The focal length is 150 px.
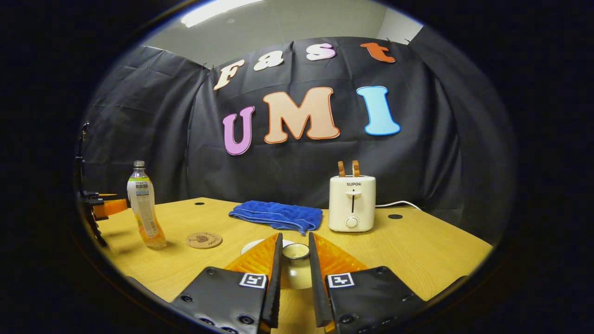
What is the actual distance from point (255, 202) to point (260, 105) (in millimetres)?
596

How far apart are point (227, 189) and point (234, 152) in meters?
0.27

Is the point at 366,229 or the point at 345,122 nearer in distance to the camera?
the point at 366,229

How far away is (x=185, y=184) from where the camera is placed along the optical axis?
2.791 ft

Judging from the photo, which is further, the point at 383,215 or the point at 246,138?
the point at 246,138

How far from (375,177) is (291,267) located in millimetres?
593

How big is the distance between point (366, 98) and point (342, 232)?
0.68 metres

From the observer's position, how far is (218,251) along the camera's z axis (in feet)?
0.80

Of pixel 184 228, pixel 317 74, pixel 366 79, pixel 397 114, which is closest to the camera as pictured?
pixel 184 228

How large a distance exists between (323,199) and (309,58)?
953 mm

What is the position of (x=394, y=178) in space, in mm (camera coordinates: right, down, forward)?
(426, 42, 540)

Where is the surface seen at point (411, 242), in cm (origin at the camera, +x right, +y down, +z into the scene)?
(26.9, 19.2, 22.9)

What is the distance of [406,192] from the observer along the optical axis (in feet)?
1.70

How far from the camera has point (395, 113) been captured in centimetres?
53.6

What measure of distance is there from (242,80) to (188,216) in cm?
102.9

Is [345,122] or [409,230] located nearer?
[409,230]

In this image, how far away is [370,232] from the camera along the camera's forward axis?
345 mm

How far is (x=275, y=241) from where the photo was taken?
12.2cm

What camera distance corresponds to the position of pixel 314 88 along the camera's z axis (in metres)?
0.66

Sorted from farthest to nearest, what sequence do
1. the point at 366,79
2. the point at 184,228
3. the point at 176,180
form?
the point at 176,180
the point at 366,79
the point at 184,228

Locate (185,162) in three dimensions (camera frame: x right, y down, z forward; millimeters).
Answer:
(-810, -65, 865)

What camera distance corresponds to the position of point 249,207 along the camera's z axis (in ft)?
1.75

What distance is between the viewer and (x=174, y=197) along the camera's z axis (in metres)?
0.76
